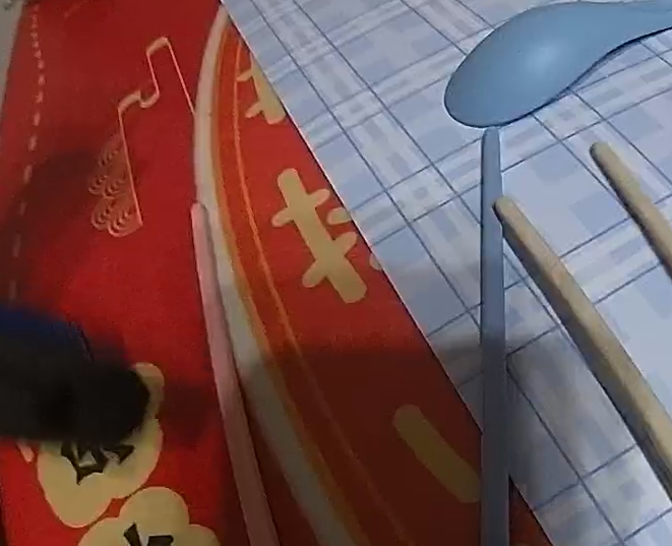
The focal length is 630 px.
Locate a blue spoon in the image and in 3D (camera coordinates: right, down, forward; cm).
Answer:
(555, 39), at (6.2, -7.4, 17.5)

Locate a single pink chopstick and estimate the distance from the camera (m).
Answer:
[249, 468], 0.155 m

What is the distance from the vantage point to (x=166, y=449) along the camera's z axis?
6.70 inches

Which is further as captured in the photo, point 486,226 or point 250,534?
point 486,226

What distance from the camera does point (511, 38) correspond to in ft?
0.594

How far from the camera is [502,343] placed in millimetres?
145

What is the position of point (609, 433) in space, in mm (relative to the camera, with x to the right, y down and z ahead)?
(59, 34, 123)

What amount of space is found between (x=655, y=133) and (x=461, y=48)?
81 millimetres

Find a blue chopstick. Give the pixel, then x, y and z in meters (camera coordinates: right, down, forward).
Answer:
(492, 345), at (0.037, 0.017, 0.145)

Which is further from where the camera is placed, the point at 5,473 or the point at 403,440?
the point at 5,473

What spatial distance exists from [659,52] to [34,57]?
42.1cm

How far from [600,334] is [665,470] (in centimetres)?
3.4

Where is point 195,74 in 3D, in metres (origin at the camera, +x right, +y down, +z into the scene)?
(-0.068, -0.093, 0.278)

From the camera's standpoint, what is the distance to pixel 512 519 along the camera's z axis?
12.2 centimetres

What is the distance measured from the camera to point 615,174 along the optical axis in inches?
6.23

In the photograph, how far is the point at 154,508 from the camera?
0.530ft

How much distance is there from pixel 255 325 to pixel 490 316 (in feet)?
0.224

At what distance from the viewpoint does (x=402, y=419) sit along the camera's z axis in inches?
5.73

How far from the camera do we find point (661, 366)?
0.414 feet

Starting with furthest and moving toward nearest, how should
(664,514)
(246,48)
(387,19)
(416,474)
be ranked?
(246,48) → (387,19) → (416,474) → (664,514)
